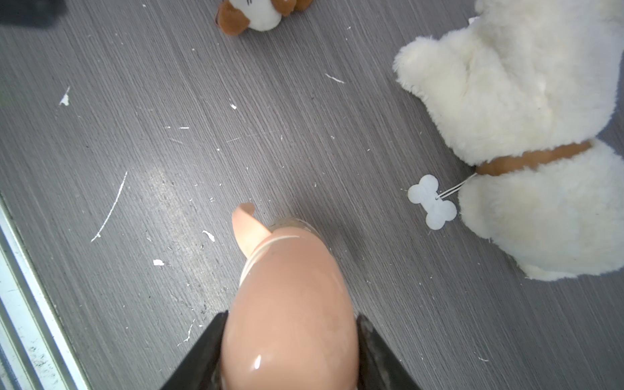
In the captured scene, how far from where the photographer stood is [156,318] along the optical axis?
0.754 ft

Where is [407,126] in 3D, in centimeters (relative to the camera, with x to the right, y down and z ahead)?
(10.6, -7.2, 26.1)

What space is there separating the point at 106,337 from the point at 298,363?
0.285m

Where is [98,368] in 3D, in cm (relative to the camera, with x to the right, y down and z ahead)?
(-22.6, 17.1, 22.3)

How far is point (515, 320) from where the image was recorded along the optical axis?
0.268 meters

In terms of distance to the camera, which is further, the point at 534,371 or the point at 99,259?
the point at 534,371

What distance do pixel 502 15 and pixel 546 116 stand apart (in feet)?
0.238

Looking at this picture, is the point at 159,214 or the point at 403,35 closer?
the point at 159,214

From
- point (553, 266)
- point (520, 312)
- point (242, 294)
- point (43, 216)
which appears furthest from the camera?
point (520, 312)

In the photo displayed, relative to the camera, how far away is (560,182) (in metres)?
0.176

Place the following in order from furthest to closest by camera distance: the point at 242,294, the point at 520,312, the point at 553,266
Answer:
the point at 520,312
the point at 553,266
the point at 242,294

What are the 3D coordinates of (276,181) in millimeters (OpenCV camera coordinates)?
(-40, -14, 245)

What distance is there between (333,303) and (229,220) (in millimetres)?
189

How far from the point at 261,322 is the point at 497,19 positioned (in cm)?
22.6

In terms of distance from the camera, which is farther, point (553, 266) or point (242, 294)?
point (553, 266)

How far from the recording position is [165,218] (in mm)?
233

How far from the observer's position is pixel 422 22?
0.267m

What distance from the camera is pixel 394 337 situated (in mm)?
254

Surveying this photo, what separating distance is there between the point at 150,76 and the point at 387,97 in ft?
0.853

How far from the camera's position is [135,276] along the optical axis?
0.229 meters

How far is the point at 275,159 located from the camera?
0.246 m

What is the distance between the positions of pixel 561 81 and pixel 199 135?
29.8 centimetres

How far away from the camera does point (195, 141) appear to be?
0.780 ft
